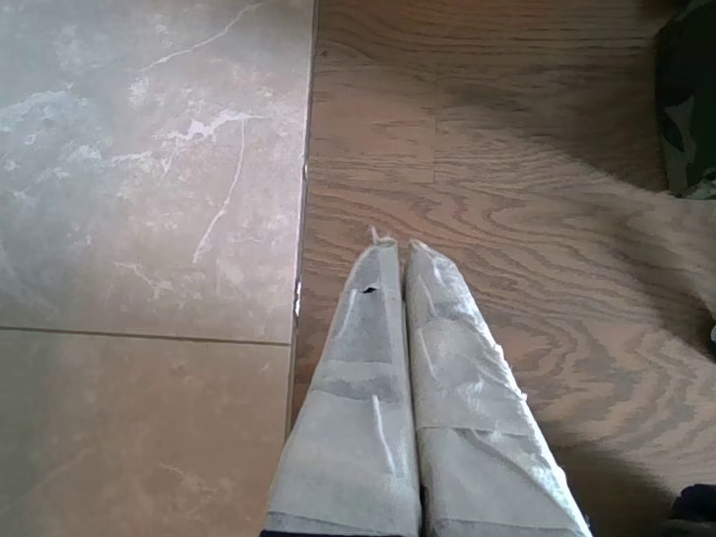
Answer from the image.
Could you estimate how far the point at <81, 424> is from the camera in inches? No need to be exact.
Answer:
23 inches
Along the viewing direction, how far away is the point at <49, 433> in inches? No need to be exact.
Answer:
23 inches
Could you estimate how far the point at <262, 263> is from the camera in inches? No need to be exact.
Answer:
24 inches
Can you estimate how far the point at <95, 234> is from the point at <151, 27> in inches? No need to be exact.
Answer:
9 inches
